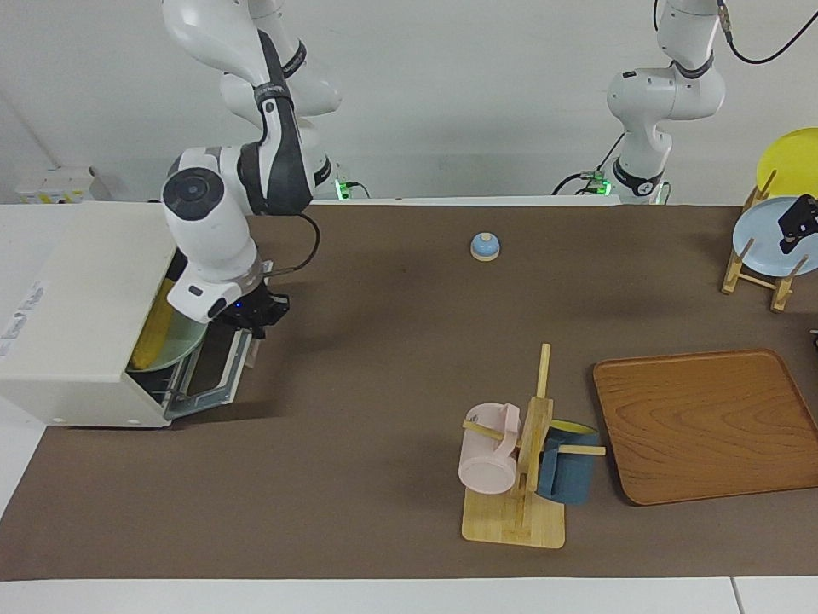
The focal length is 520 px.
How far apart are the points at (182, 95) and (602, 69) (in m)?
1.325
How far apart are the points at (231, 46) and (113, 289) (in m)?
0.423
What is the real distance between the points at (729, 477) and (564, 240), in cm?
57.7
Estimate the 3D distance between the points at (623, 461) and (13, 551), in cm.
95.8
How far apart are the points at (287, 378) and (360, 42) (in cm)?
107.6
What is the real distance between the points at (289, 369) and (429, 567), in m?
0.437
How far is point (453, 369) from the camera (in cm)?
98.9
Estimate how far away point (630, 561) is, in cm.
79.7
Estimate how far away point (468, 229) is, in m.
1.202
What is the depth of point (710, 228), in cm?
121.0
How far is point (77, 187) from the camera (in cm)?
184.4
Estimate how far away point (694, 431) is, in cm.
91.8
